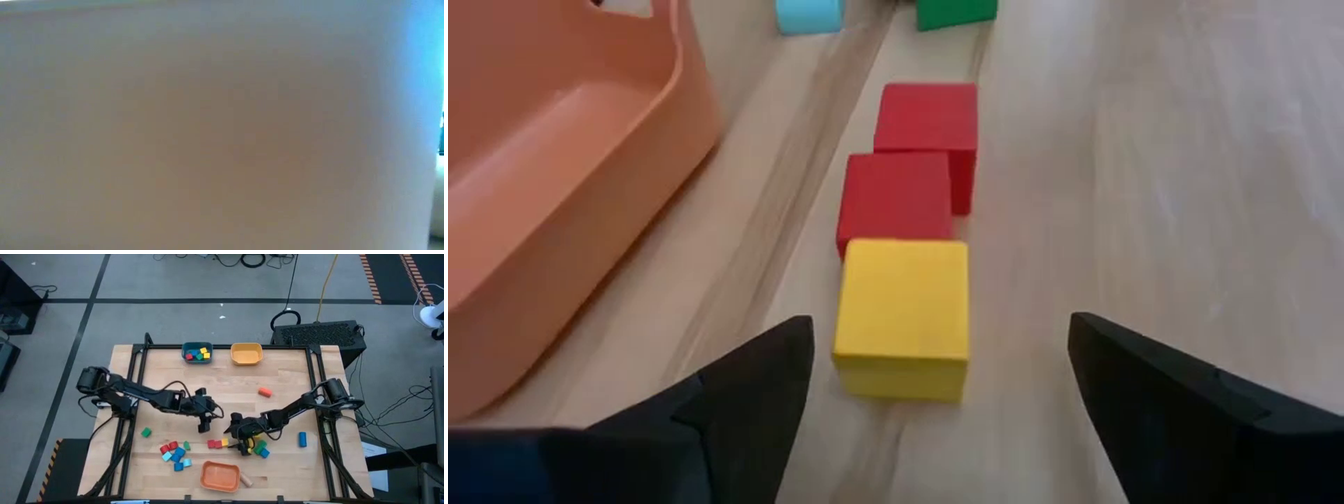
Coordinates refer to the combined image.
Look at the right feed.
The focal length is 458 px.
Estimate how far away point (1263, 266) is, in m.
0.132
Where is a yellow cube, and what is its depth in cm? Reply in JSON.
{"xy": [900, 315], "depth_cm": 10.0}
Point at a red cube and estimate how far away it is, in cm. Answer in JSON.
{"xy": [893, 200], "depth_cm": 12.0}
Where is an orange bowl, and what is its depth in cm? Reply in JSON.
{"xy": [548, 182], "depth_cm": 17.0}
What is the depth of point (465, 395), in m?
0.115
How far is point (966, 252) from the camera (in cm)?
10.7
